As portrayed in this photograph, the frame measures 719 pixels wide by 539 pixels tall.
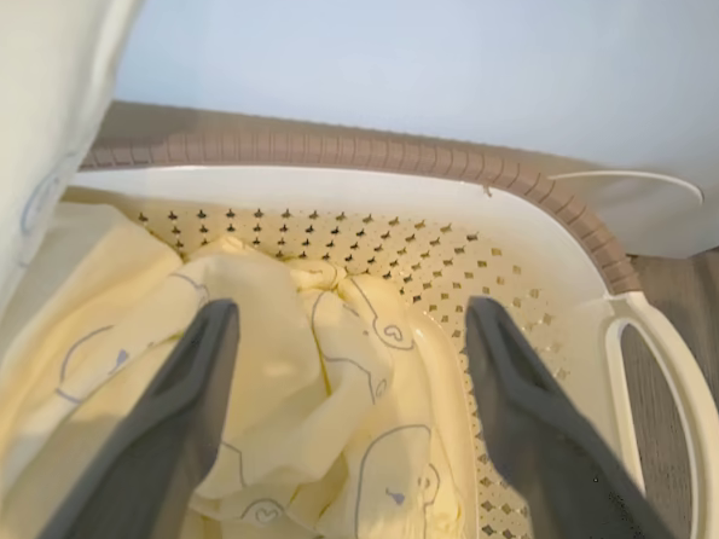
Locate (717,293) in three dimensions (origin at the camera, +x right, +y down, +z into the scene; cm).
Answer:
(27.7, 1.8, 44.7)

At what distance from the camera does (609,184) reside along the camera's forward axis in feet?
1.095

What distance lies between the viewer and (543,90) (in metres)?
0.241

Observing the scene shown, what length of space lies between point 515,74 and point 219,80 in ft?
0.392

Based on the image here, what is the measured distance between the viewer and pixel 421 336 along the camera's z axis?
0.873ft

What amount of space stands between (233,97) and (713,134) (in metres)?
0.222

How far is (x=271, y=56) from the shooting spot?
0.226 meters

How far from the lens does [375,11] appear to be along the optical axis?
0.654ft

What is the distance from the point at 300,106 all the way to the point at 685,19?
151mm

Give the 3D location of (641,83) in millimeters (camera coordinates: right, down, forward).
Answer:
(115, -75, 235)

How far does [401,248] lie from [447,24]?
98mm

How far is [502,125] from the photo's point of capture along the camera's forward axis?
0.882ft

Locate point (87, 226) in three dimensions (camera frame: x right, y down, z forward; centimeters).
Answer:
(-10.5, -1.7, 22.8)

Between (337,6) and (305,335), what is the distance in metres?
0.126

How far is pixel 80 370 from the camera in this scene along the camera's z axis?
21.0cm

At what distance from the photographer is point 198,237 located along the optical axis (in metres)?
0.257

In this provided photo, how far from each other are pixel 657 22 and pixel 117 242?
214 millimetres

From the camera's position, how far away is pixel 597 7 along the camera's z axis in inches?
7.56
